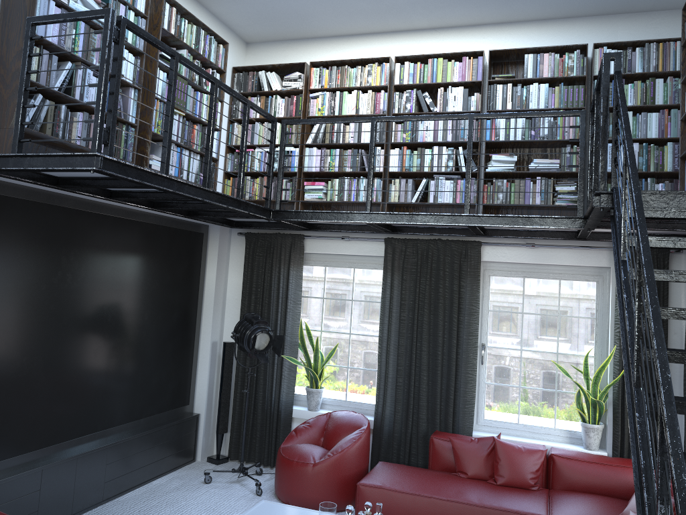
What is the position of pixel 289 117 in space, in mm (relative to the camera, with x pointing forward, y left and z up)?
(6118, 549, 1194)

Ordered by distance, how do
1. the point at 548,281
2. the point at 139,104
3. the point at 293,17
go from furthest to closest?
the point at 293,17, the point at 548,281, the point at 139,104

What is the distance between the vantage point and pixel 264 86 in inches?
247

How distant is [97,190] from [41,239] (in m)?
0.54

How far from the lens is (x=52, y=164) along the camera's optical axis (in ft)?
11.0

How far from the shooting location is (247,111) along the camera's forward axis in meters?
4.86

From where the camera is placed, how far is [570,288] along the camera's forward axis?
18.0 feet

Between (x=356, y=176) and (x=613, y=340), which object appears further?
(x=356, y=176)

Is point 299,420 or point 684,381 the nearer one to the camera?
point 684,381

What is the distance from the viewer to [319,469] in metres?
4.93

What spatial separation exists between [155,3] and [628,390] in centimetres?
437

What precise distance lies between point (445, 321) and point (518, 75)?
8.03 ft

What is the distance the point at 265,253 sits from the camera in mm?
6241

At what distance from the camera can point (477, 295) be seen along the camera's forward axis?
553cm

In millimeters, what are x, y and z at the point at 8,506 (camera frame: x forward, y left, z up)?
(3949, 2226, -1814)

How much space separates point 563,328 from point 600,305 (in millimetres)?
388

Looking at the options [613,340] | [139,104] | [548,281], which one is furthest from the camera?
[548,281]

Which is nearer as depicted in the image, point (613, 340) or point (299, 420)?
point (613, 340)

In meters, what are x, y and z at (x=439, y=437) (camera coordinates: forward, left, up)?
(5.24, -0.85, -1.80)

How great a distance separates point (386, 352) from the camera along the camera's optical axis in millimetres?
5734

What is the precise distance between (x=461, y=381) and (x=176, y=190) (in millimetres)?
3112

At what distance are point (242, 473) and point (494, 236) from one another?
317cm

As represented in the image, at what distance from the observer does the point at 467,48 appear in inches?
231
